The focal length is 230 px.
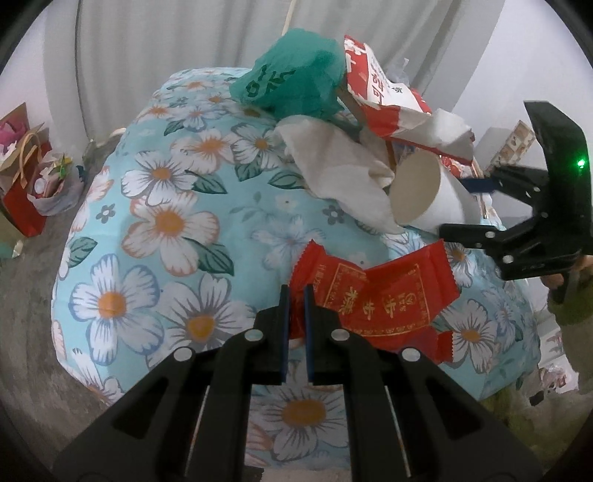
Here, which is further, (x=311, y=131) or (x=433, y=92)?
(x=433, y=92)

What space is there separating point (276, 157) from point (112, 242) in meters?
0.15

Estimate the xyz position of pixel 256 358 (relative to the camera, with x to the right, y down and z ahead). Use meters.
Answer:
(-0.013, 0.039, 0.064)

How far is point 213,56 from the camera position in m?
0.77

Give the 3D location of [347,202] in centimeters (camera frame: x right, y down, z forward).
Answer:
(3.7, -2.5, 16.6)

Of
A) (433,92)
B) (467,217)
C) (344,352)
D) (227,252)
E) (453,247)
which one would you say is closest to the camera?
(344,352)

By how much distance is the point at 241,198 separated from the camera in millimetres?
159

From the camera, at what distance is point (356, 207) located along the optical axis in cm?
16.4

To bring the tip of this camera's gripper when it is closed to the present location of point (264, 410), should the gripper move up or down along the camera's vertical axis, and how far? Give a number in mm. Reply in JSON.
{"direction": "down", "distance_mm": 48}

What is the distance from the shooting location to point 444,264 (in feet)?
0.38

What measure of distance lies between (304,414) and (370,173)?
0.573ft

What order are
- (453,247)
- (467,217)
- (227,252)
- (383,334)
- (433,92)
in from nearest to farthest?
(383,334) < (227,252) < (467,217) < (453,247) < (433,92)

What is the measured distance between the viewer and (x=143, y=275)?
0.11 m

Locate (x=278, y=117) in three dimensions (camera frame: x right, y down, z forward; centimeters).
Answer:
(-2.3, -13.9, 24.1)

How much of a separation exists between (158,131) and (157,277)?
15.8 cm

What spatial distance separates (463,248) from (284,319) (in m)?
0.22

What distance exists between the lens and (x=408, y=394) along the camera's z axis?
4.7 cm

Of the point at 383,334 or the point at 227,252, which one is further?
the point at 227,252

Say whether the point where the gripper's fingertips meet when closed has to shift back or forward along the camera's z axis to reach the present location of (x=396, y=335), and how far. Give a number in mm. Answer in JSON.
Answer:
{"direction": "back", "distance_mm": 22}

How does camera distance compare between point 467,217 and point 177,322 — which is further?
point 467,217

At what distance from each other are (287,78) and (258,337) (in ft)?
0.64

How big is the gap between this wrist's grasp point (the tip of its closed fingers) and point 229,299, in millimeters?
39

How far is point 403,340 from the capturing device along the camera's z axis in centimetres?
10.7

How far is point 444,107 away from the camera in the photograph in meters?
1.02

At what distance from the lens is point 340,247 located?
0.15 m

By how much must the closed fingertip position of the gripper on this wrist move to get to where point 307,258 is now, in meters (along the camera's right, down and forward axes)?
(0.005, -0.021, 0.003)

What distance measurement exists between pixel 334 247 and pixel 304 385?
0.298 ft
